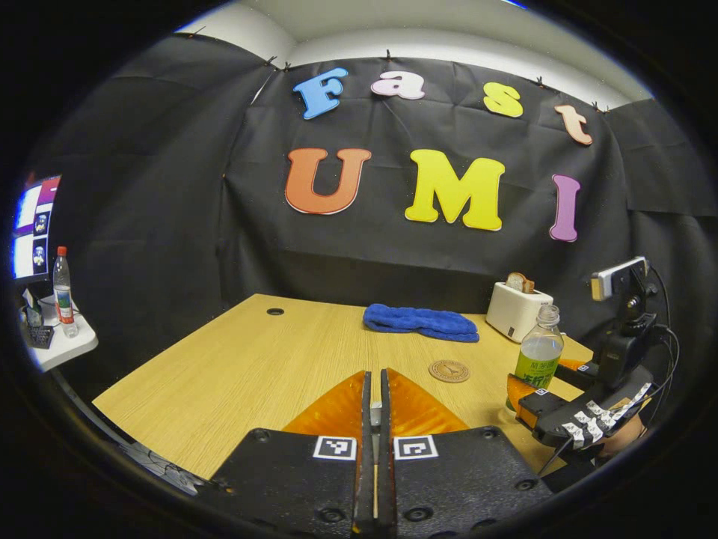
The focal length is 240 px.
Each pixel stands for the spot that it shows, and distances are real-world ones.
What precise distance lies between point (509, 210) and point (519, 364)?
0.674 metres

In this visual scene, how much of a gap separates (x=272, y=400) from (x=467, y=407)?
0.311 m

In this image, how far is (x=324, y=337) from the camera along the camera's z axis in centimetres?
54.8

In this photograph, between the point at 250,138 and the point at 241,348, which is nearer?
the point at 241,348

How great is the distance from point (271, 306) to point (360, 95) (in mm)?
1016

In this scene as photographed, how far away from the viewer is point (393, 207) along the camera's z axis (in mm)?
763

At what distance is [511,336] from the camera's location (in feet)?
1.804

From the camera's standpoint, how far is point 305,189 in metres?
0.803

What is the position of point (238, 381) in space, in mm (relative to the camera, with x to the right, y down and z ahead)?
(-207, 211, 325)

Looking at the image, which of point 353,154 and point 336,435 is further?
point 353,154

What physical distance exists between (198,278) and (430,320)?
0.816m

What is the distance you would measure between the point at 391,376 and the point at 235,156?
1038 mm

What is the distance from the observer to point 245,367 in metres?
0.370

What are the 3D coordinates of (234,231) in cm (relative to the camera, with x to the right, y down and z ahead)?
(-49.0, -16.9, 84.0)

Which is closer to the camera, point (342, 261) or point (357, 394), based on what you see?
point (357, 394)

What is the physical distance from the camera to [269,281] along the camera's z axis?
2.786ft

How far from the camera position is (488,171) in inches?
27.15

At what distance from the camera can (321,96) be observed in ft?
2.578

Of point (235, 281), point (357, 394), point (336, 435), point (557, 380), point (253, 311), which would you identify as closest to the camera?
point (336, 435)

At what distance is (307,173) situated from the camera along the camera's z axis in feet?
2.641

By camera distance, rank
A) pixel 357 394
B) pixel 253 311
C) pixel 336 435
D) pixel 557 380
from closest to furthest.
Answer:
pixel 336 435 → pixel 357 394 → pixel 557 380 → pixel 253 311

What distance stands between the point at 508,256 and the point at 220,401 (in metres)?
0.885

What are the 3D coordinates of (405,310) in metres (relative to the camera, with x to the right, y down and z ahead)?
(0.136, 0.136, 0.680)
